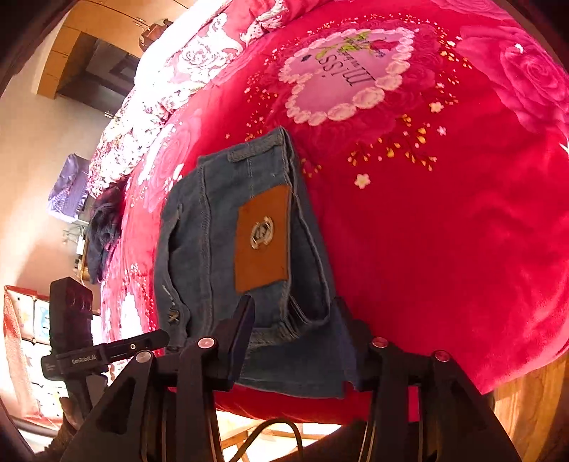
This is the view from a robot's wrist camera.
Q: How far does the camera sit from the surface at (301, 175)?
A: 193 millimeters
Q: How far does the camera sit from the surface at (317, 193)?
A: 179 millimeters
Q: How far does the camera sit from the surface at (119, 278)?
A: 521 millimeters
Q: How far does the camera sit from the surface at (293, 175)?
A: 168 millimeters
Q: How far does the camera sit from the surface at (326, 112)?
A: 193 millimeters
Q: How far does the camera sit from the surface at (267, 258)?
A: 148 millimeters
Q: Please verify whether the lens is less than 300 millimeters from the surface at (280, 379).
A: Yes
